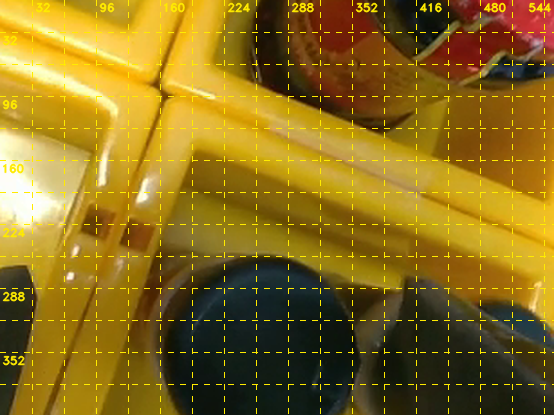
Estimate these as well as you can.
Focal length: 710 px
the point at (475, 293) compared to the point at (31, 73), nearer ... the point at (31, 73)
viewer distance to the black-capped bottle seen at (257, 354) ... 139mm
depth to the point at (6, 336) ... 133mm
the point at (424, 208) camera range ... 185mm
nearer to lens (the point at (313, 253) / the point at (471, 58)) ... the point at (471, 58)
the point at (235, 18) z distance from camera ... 248mm
